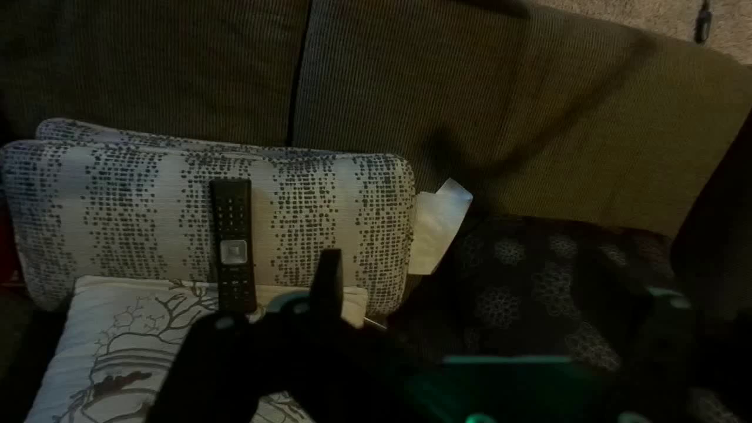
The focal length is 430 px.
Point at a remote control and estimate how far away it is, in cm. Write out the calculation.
Pixel: (235, 212)
Edges: (216, 247), (251, 245)
Apparent size = √((251 - 216)² + (247 - 245)²) = 35 px
Physical size ≈ 4.5 cm
Distance = focal length · physical size / apparent size = 430 · 4.5 / 35 = 55.3 cm
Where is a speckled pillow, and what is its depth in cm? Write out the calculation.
Pixel: (317, 200)
Edges: (11, 214), (413, 219)
Apparent size = √((413 - 11)² + (219 - 214)²) = 402 px
Physical size ≈ 55.3 cm
Distance = focal length · physical size / apparent size = 430 · 55.3 / 402 = 59.2 cm
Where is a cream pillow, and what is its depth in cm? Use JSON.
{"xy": [136, 299], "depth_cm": 58.9}
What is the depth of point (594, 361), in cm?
64.8
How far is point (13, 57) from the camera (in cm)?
64.6
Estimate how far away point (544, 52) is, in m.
0.72
